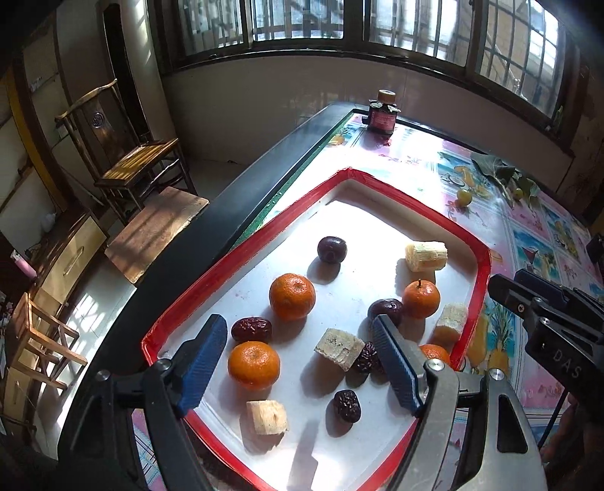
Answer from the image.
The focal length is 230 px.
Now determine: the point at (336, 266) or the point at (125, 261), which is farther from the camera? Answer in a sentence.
Ranking the point at (336, 266) and the point at (125, 261) by depth, the farther comes out as the point at (125, 261).
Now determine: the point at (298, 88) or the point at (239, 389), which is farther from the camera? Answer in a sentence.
Ranking the point at (298, 88) and the point at (239, 389) by depth, the farther comes out as the point at (298, 88).
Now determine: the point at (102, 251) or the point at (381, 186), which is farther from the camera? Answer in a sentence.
Ranking the point at (102, 251) and the point at (381, 186) by depth, the farther comes out as the point at (102, 251).
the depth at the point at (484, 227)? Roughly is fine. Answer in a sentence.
From where the picture was taken, the point at (484, 227) is about 24 cm away.
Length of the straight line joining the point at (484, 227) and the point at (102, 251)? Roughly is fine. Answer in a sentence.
The point at (102, 251) lies at a distance from the point at (484, 227) of about 184 cm.
